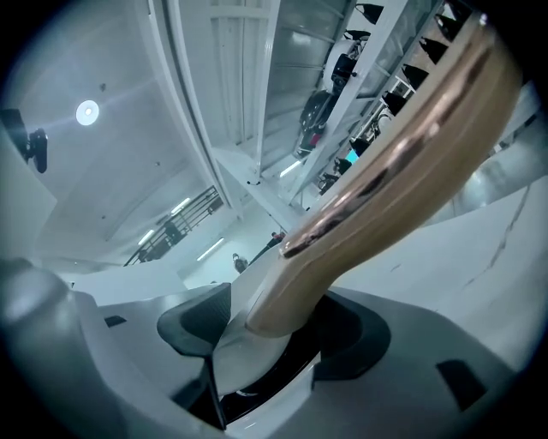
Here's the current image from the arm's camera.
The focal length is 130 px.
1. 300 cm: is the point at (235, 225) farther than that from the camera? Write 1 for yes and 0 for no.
1
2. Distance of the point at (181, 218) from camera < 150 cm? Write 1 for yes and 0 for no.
0
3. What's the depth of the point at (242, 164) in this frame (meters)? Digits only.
1.445
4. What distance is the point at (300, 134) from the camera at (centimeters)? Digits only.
126.8
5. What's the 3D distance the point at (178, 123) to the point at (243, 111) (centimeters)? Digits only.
272.9
